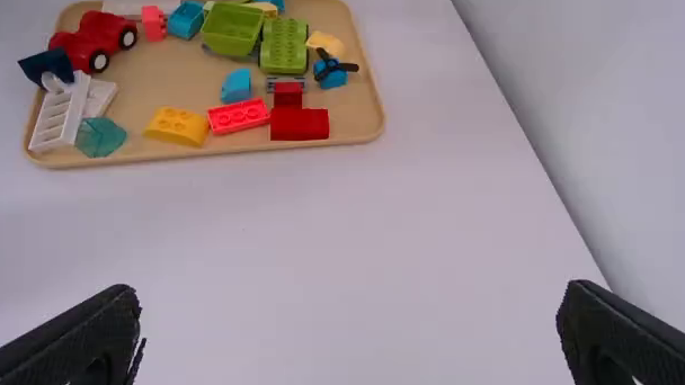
How far is the teal block at (98, 137) from me, looking through this camera? Use metres.
Answer:
The camera's distance to the teal block at (98, 137) comes out to 0.445 m.
Is the target, the yellow block at (177, 127), left or right of where the fingers are?
Answer:
For alignment with the yellow block at (177, 127), the direction of travel is left.
what sideways move puts the gripper in line with the pink-red block at (238, 117)? Use metres.
Answer:
The off-center distance of the pink-red block at (238, 117) from the gripper centerline is 0.126 m to the left.
left or right of the gripper, the teal block at (98, 137)?
Answer:
To reach the teal block at (98, 137), the hand has to go left.
